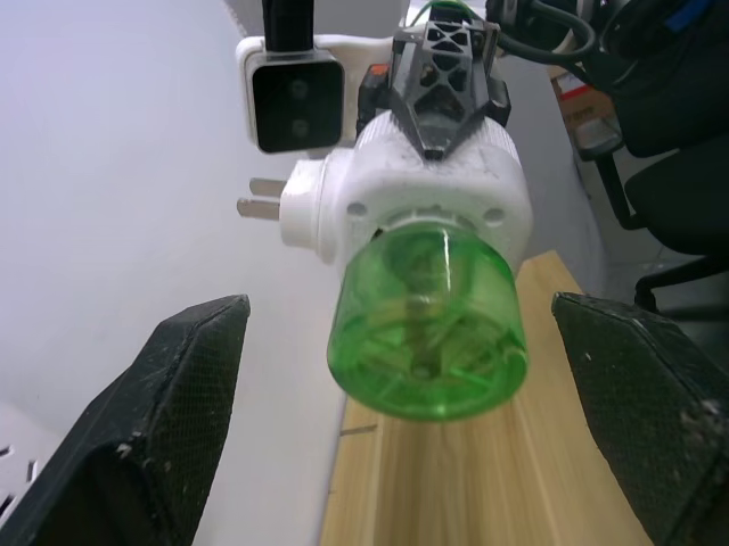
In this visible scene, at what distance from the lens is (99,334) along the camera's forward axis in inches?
12.29

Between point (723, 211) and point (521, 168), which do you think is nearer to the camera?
point (521, 168)

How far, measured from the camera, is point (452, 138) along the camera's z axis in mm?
114

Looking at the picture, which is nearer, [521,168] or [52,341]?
[521,168]

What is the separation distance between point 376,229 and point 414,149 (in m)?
0.023

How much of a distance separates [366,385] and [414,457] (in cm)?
36.4

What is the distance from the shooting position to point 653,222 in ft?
2.949

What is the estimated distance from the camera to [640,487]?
7.2 cm

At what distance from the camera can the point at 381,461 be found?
17.62 inches

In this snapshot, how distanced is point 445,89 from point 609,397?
88mm

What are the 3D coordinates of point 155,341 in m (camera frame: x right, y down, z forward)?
(-0.035, 0.012, 0.075)

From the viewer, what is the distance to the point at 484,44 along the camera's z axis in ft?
0.504

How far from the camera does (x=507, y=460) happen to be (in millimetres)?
370

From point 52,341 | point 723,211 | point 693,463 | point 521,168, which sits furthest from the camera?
point 723,211

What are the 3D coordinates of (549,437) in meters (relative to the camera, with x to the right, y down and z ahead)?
(0.154, 0.137, 0.367)

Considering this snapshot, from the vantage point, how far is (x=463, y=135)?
11.8 centimetres

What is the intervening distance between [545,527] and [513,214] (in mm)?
291

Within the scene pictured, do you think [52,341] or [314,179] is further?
[52,341]

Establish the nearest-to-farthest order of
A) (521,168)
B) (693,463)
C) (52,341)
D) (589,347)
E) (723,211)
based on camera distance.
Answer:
(693,463), (589,347), (521,168), (52,341), (723,211)

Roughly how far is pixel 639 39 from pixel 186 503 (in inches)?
13.92

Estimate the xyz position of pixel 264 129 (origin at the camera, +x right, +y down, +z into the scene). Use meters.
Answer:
(-0.042, -0.062, 0.196)

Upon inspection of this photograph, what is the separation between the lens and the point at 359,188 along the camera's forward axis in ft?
0.374
